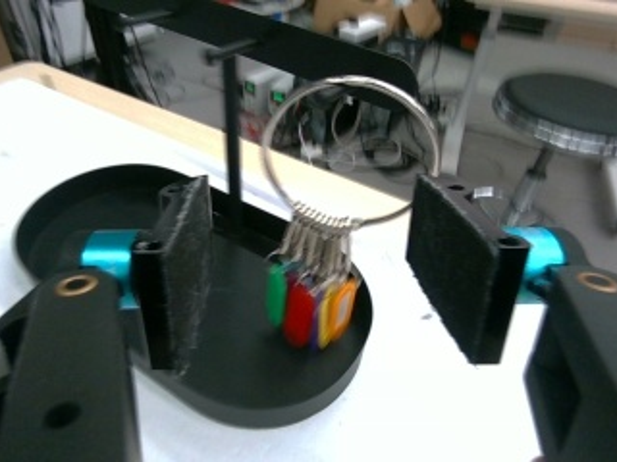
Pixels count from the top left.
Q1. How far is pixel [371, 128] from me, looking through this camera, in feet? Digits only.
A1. 5.7

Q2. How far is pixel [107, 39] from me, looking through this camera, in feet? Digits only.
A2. 4.1

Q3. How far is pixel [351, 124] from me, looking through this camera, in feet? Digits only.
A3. 5.7

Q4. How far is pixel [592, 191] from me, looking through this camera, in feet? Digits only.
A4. 5.2

